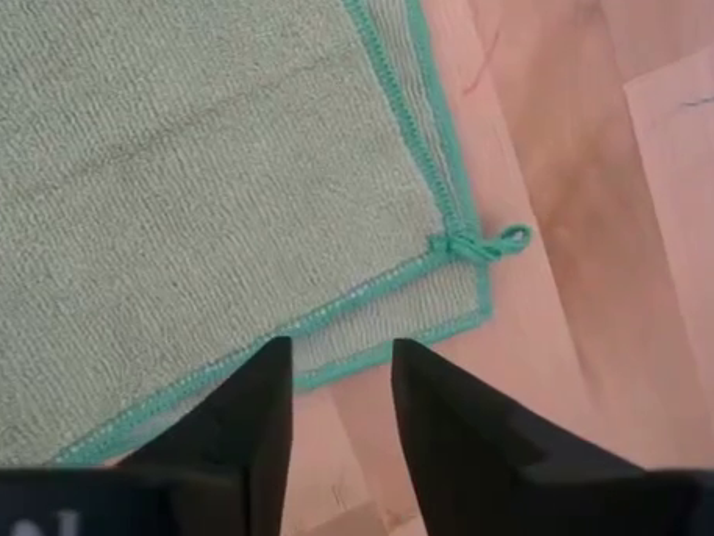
1. How far does the camera sit from point (82, 383) (centimeters)? A rough figure will do.
Around 16 centimeters
2. Report the depth value at point (366, 527). (in centimeters) A rough figure will do.
Around 19 centimeters
3. Need depth of point (708, 50) from the camera. (in centimeters) A rough figure will do.
Around 20 centimeters
